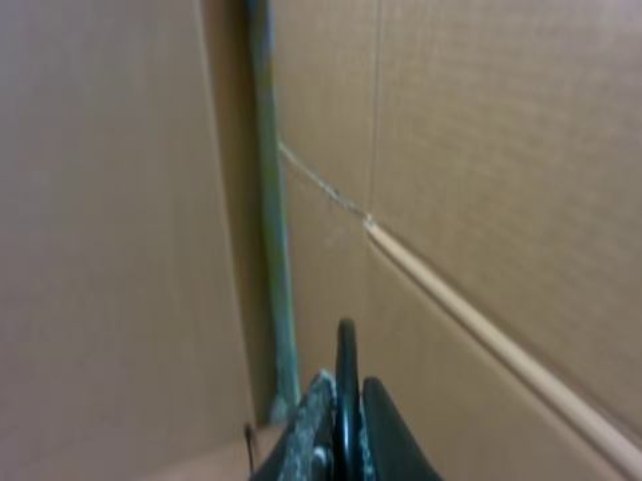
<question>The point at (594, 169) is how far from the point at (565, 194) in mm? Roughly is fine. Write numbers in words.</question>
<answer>sixteen millimetres</answer>
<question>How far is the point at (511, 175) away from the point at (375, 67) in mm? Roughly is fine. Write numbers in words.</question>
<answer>one hundred thirty-one millimetres</answer>
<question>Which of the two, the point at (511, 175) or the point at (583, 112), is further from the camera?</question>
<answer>the point at (511, 175)</answer>
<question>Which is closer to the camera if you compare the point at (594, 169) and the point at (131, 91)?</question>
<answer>the point at (594, 169)</answer>
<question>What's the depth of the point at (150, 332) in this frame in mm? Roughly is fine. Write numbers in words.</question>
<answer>five hundred thirty-six millimetres</answer>
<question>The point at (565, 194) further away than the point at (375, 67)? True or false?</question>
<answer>false</answer>
